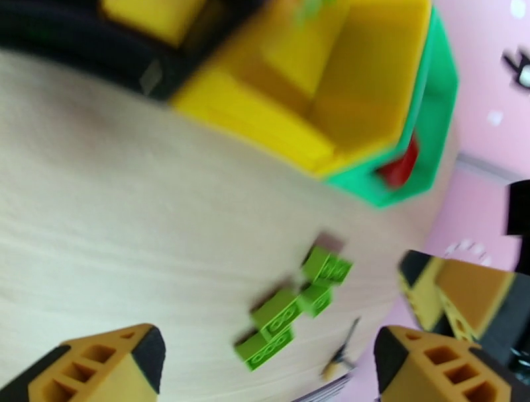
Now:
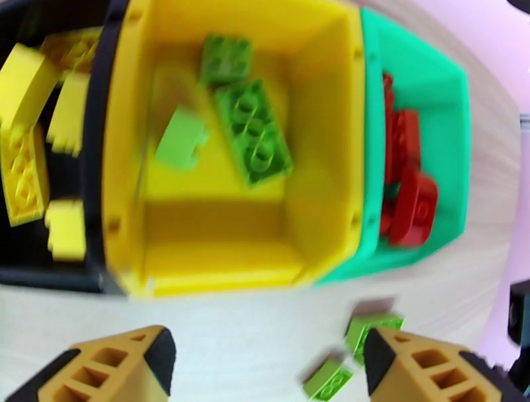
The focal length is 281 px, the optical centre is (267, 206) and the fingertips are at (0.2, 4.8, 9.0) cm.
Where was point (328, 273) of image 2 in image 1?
[347, 170]
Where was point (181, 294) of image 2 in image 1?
[229, 130]
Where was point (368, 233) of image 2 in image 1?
[407, 134]
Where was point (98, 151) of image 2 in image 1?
out of view
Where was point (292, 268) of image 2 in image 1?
[329, 147]
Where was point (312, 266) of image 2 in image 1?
[345, 152]
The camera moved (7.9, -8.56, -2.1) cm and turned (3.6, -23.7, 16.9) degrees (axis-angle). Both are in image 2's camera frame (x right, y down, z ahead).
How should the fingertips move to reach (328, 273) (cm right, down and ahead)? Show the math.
In image 1: (347, 170)
Lens distortion: small
With the camera's turn undone = (347, 170) rotated by (-3.6, 23.7, -16.9) degrees = (479, 135)
Parallax in x = 479 - 328 = 151 px
Pixels from centre = 479 - 267 = 212 px
Depth = (focal length · move right - pixels from centre · move ahead) / parallax = (281 · 7.9 - 212 · (-2.1)) / 151 = (2219.9 - (-445.2)) / 151 = 2665.1 / 151 = 17.6 cm
Right of the camera ≈ 4.0 cm
Down from the camera ≈ 4.4 cm
Offset = (right, down, depth) - fingertips = (4.0, 4.4, 17.6) - (0.2, 4.8, 9.0) = (3.8, -0.4, 8.6) cm
If I closed now, would that point be between the fingertips? no
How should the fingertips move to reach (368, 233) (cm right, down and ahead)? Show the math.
In image 1: (407, 134)
Lens distortion: too large to triangulate
Depth ≈ 13.9 cm
Right of the camera ≈ 5.3 cm
Down from the camera ≈ 1.4 cm
Offset = (right, down, depth) - fingertips = (5.3, 1.4, 13.9) - (0.2, 4.8, 9.0) = (5.1, -3.4, 4.9) cm
If I closed now, would that point be between the fingertips? no
